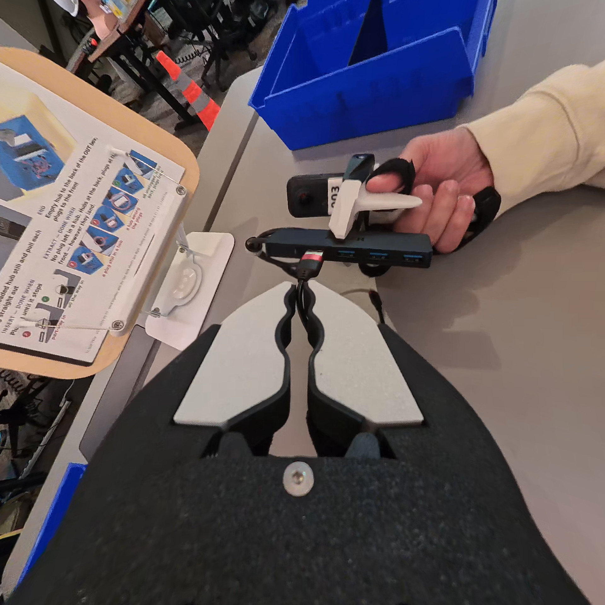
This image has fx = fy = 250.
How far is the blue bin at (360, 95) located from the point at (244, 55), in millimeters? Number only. 3093
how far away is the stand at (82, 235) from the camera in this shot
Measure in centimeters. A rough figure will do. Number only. 30
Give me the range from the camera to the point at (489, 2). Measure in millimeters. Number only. 287
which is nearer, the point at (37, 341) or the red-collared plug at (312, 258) red-collared plug at (312, 258)
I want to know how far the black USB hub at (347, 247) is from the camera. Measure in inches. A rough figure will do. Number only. 6
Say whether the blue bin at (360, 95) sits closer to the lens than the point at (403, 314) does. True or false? false
